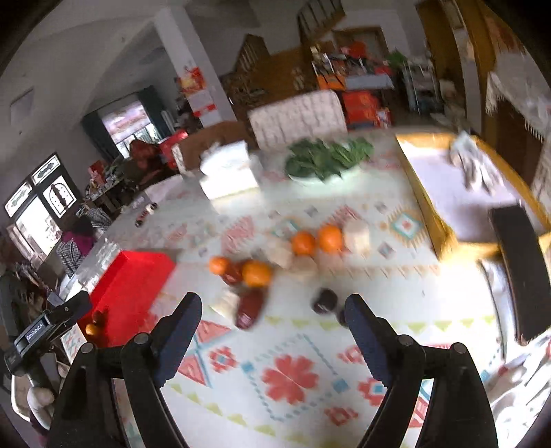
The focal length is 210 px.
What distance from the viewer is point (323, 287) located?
0.774 feet

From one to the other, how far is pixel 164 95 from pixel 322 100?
6934mm

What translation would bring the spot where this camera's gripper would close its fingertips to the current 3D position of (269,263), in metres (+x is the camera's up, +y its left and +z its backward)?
(0.001, 0.005, -0.165)

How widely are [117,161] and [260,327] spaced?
4.41 metres

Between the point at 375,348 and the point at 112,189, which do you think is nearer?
the point at 375,348

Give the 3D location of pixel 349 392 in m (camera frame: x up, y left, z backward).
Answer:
(-0.137, -0.069, -0.142)

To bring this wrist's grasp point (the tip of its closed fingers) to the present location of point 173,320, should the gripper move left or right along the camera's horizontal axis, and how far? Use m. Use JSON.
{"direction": "left", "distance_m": 0.044}

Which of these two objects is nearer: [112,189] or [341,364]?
[341,364]

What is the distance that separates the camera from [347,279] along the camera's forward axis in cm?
23.2

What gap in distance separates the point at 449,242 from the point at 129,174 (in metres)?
3.98

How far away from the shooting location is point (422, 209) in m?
0.25

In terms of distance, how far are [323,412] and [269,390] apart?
0.06 m

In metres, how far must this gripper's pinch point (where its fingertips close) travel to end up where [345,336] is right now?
0.11

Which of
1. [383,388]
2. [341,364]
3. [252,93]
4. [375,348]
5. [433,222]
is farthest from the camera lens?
[252,93]

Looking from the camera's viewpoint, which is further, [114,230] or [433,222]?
[114,230]

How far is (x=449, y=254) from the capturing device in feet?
0.56

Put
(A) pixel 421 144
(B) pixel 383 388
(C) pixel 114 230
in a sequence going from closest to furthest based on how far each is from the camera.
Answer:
(B) pixel 383 388 < (A) pixel 421 144 < (C) pixel 114 230

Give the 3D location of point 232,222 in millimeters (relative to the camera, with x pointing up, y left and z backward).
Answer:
(30, 77, -408)

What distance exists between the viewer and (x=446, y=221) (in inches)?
8.79

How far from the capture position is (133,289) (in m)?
0.36

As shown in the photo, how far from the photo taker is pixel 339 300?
8.55 inches

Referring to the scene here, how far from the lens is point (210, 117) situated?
2328 mm

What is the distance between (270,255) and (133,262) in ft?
1.27

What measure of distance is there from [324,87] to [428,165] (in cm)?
223.9

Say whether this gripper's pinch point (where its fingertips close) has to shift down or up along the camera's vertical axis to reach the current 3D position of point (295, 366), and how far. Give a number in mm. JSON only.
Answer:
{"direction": "down", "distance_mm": 90}

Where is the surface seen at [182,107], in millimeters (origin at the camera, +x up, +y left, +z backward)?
(1884, 1293, -2419)

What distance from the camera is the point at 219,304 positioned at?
247 mm
